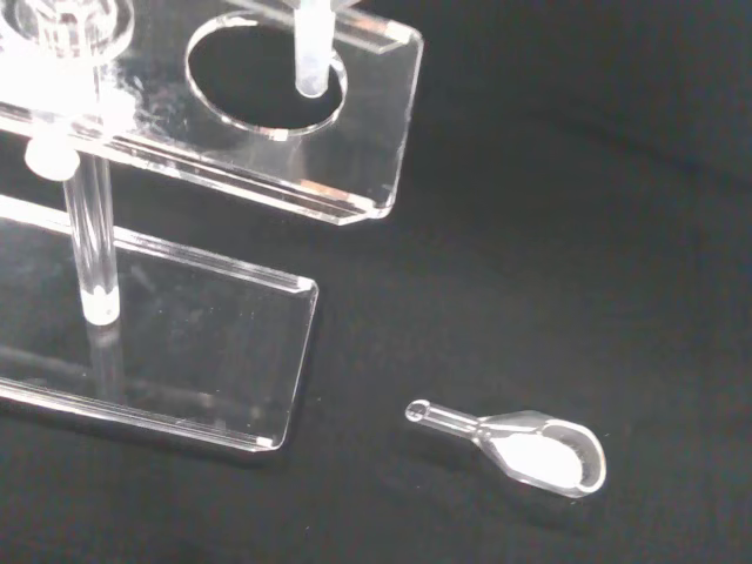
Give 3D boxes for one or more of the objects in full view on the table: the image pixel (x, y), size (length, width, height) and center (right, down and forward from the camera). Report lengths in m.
- clear plastic scoop: [537, 449]; [0.103, 0.032, 0.022]; [0.068, 0.083, 0.366] m

